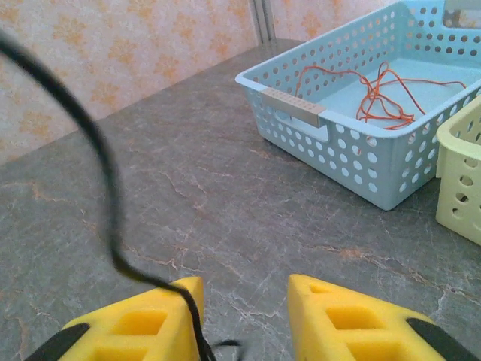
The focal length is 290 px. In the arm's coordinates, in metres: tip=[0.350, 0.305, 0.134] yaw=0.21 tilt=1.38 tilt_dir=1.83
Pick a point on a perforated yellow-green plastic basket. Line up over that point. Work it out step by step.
Perforated yellow-green plastic basket: pixel (458, 171)
Spot straight below the gripper: below the image
Gap right in the image ≈ 0.124 m
Gap up in the image ≈ 0.090 m
Image right, in the arm's axes = (cos(yaw), sin(yaw)) = (cos(0.21), sin(0.21)) = (0.978, 0.208)
Image up, in the arm's axes = (-sin(yaw), cos(yaw)) = (-0.208, 0.978)
Move = gap right · image right + gap up · image up = 0.124 · (0.978, 0.208) + 0.090 · (-0.208, 0.978) = (0.103, 0.114) m
Goal = tip + move = (0.350, 0.305) + (0.103, 0.114) = (0.453, 0.419) m
Distance to move = √(0.103² + 0.114²) = 0.154 m
Lined up already (within 0.02 m)? 0.154 ≥ 0.02, so no
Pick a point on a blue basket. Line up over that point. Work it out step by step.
Blue basket: pixel (383, 165)
Spot straight below the gripper: below the image
Gap right in the image ≈ 0.090 m
Gap up in the image ≈ 0.118 m
Image right, in the arm's axes = (cos(yaw), sin(yaw)) = (cos(0.21), sin(0.21)) = (0.978, 0.208)
Image up, in the arm's axes = (-sin(yaw), cos(yaw)) = (-0.208, 0.978)
Move = gap right · image right + gap up · image up = 0.090 · (0.978, 0.208) + 0.118 · (-0.208, 0.978) = (0.063, 0.134) m
Goal = tip + move = (0.350, 0.305) + (0.063, 0.134) = (0.413, 0.439) m
Distance to move = √(0.063² + 0.134²) = 0.148 m
Lined up already (within 0.02 m)? 0.148 ≥ 0.02, so no
